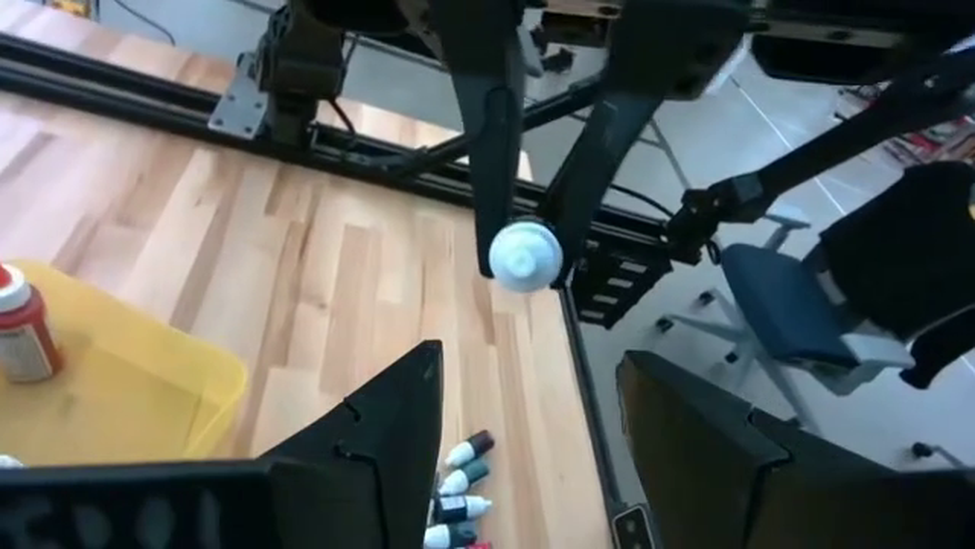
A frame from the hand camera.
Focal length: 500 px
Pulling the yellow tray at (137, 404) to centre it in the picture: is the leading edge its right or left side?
Right.
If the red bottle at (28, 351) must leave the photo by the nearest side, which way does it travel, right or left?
Left.
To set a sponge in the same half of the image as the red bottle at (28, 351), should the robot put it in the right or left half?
Left.
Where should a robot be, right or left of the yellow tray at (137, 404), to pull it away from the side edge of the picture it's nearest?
Right.
